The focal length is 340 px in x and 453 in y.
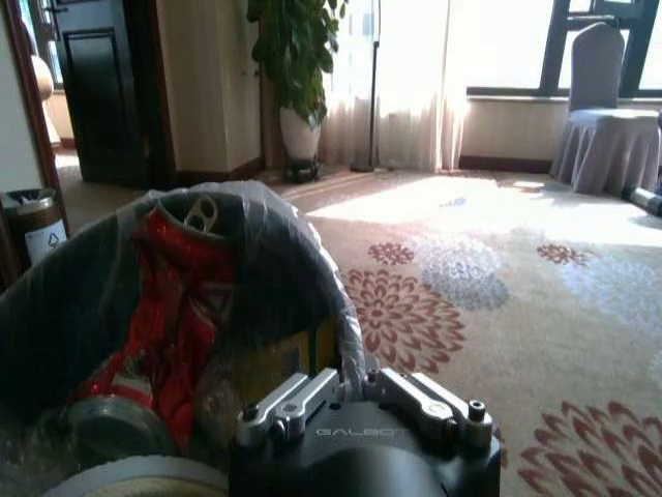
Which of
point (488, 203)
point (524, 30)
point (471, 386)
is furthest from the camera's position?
point (524, 30)

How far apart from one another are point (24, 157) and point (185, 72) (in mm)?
1110

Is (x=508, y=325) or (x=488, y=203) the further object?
(x=488, y=203)

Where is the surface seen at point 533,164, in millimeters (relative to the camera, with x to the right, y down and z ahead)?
(1742, -595, 2907)

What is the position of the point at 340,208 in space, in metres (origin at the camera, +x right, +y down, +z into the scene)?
(0.046, -0.218, 2.107)

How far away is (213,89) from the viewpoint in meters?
2.35

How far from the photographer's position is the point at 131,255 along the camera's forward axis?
0.22 m

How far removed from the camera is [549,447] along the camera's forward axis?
744 mm

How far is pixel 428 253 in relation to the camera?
156.9cm

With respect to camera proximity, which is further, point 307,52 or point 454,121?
point 454,121

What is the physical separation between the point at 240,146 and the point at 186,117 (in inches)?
16.13

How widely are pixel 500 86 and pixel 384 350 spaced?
8.861 ft

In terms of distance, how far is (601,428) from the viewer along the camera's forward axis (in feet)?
2.57

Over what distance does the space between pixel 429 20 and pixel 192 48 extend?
1832 millimetres

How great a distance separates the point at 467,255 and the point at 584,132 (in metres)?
1.67

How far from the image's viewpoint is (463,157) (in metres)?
3.01

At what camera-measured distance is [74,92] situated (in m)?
2.45

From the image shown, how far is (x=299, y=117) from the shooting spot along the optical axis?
2447mm

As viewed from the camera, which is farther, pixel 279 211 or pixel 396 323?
pixel 396 323

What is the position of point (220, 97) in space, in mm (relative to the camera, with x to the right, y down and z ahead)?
(-792, -831, 2360)

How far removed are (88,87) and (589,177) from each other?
3.64 metres

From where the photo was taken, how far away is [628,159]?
2.29 m

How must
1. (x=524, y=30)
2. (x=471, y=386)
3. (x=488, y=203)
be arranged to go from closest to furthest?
1. (x=471, y=386)
2. (x=488, y=203)
3. (x=524, y=30)
